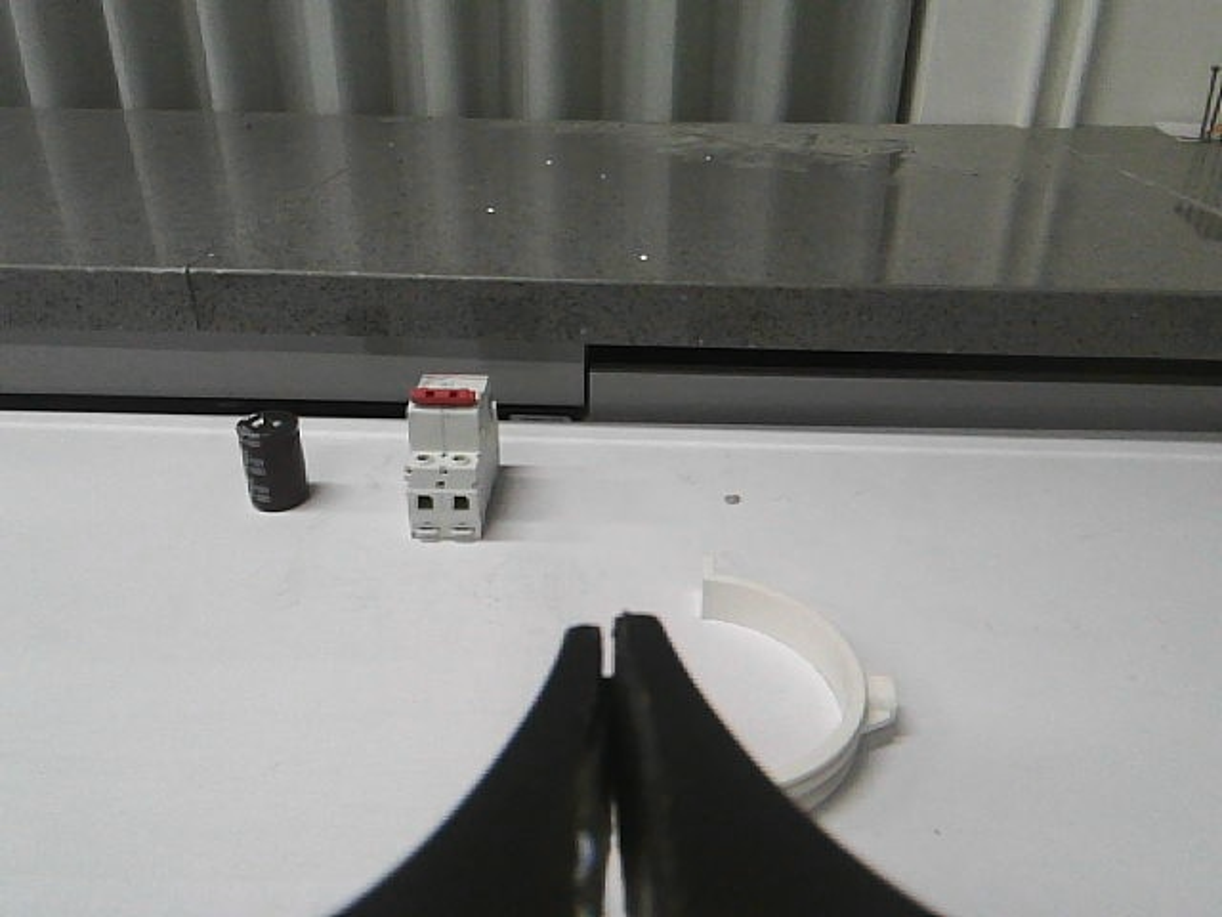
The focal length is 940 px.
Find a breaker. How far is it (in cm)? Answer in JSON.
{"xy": [451, 409], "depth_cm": 45.6}
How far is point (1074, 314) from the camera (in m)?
0.527
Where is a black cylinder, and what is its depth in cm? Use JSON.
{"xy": [270, 438], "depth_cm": 47.8}
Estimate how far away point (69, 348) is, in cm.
58.4
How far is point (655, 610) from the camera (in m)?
0.425
